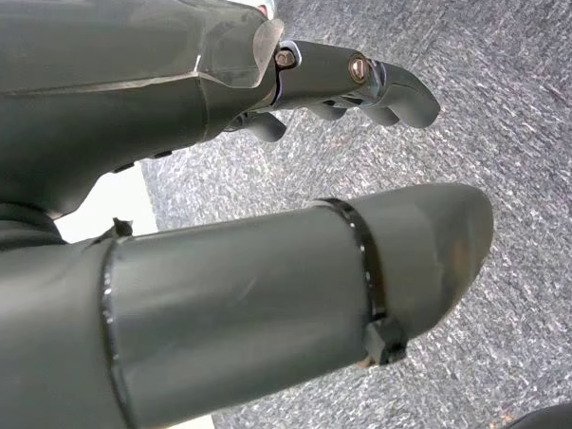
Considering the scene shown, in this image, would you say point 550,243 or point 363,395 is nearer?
point 550,243

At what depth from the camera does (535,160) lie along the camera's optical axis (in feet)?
1.75

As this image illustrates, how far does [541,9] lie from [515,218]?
0.989ft

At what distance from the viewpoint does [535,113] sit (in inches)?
21.24

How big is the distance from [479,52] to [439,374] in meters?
0.51

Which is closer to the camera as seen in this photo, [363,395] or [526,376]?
[526,376]

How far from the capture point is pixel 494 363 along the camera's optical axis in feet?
1.82

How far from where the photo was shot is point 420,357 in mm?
652

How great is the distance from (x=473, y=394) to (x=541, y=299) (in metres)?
0.18

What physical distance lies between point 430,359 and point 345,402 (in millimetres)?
218

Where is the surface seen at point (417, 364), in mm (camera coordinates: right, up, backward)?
(219, -250, -653)

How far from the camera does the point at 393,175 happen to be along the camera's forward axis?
2.388 feet

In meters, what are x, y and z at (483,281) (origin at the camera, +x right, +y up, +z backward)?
(0.296, -0.100, -0.580)

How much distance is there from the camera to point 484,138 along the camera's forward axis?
59.7 centimetres

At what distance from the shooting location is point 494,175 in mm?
580

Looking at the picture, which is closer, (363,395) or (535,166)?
(535,166)

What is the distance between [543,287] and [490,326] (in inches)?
3.76

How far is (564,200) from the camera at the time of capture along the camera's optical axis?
0.50m

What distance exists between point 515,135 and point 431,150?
14.1 centimetres

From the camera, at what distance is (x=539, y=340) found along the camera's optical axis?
510mm

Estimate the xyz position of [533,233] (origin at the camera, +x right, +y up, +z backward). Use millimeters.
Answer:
(343, -27, -529)
